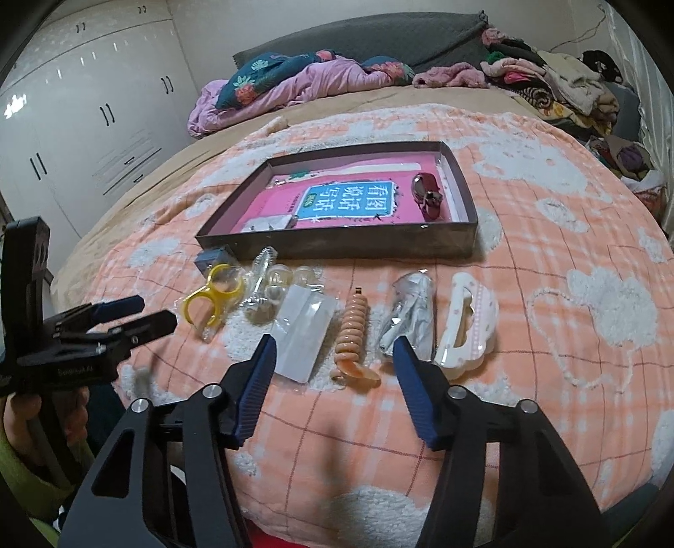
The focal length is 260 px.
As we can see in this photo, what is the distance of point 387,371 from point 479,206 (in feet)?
0.707

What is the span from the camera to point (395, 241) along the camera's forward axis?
22.1cm

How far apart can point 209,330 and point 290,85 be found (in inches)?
60.80

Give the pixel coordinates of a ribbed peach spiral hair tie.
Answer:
(352, 332)

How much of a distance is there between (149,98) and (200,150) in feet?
5.523

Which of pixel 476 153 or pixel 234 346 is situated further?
pixel 476 153

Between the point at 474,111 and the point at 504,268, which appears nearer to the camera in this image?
the point at 504,268

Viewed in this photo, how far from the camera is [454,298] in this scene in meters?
0.171

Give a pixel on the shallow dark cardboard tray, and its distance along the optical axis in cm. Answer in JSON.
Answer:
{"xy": [337, 244], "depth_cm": 23.9}

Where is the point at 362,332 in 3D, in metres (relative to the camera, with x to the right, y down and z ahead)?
(0.021, 0.041, 0.189)

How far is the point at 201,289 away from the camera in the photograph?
0.228 meters

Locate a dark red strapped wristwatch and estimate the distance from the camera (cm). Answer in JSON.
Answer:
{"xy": [428, 195], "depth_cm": 21.6}

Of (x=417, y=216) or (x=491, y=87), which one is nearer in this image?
(x=417, y=216)

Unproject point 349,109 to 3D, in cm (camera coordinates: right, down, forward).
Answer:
(5.4, -62.9, 82.5)

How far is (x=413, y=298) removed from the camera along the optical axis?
0.590 ft

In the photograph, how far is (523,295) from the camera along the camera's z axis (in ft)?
0.565

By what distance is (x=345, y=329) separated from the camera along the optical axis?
0.616ft

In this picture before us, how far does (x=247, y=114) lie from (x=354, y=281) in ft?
5.134

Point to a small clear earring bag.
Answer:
(269,223)

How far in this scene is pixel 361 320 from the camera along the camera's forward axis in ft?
0.636

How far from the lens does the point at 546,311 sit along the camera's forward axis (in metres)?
0.155
